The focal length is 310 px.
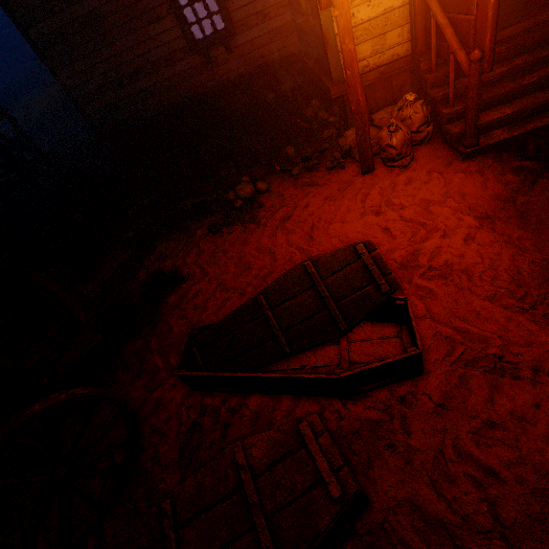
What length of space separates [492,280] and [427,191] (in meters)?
1.54

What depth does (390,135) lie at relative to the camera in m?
4.00

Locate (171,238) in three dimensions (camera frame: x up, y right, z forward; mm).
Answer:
(616, -1720, 5188)

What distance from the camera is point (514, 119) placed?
378 centimetres

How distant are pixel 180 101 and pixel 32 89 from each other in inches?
991

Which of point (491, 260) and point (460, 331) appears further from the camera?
point (491, 260)

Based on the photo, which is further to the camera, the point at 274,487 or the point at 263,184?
the point at 263,184

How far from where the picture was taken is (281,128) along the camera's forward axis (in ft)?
22.1

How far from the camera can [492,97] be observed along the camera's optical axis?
380 cm

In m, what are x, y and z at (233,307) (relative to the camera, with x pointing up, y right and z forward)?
(-0.37, -0.47, 3.53)

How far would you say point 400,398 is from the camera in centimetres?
224

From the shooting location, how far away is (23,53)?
30573 mm

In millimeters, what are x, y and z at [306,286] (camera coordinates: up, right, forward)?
(-105, 272, 2616)

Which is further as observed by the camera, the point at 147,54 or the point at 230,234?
the point at 147,54

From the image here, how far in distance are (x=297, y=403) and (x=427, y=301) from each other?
4.72 feet

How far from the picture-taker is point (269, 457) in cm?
191

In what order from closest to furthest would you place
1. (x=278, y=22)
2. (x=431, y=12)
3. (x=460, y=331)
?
(x=460, y=331) → (x=431, y=12) → (x=278, y=22)

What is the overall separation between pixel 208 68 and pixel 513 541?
374 inches

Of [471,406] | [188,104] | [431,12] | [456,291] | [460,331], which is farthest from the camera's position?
[188,104]

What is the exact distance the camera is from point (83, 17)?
6.96 m

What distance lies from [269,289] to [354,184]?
249 centimetres

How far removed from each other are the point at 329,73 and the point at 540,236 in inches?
154

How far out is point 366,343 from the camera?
261 centimetres
